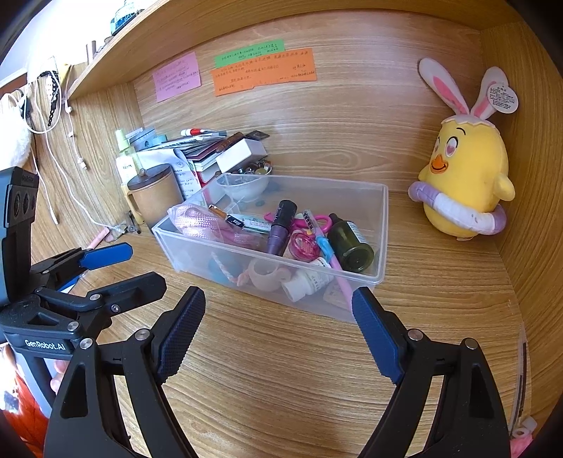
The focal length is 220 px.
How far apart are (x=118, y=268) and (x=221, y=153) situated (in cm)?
29.0

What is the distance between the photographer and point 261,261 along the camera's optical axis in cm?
18.2

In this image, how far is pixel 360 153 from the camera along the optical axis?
35.7 cm

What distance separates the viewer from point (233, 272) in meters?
0.219

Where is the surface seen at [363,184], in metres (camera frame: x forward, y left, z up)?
(0.258, -0.110, 0.062)

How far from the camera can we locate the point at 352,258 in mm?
215

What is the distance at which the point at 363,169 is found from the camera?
0.372m

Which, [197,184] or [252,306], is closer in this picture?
[252,306]

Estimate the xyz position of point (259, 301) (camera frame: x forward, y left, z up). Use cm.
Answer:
(23.2, 2.0, -7.5)

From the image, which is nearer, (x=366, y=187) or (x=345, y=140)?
(x=366, y=187)

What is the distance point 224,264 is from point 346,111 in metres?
0.314

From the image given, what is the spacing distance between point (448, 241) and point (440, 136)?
154 millimetres

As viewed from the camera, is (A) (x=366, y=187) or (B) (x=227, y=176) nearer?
(A) (x=366, y=187)

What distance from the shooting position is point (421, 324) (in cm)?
16.9

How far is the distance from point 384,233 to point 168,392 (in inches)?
9.98

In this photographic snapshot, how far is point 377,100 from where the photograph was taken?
28.7 centimetres

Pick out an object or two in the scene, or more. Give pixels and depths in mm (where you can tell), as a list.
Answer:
- yellow plush chick (464, 175)
- dark green bottle (352, 242): 218 mm
- purple tube (279, 229): 273 mm
- clear plastic box (381, 225)

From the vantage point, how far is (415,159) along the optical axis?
320 millimetres
